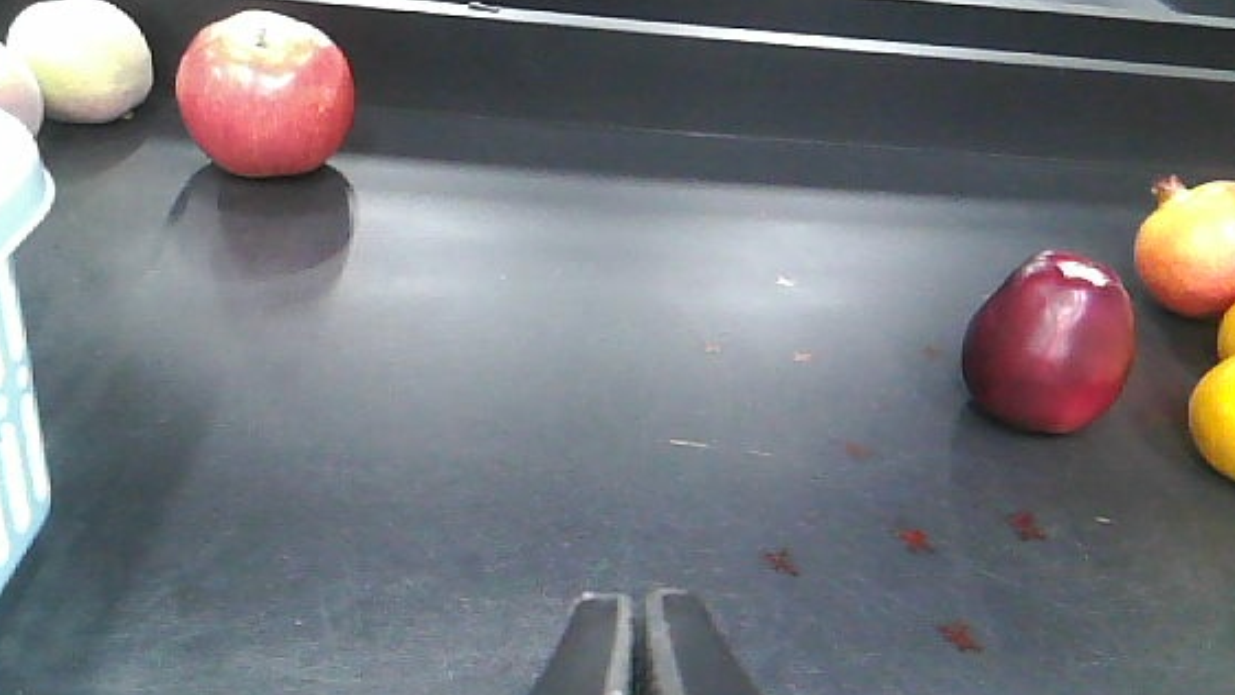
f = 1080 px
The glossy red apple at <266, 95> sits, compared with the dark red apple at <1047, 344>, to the left in the photo.
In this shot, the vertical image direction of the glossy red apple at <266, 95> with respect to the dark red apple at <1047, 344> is up.
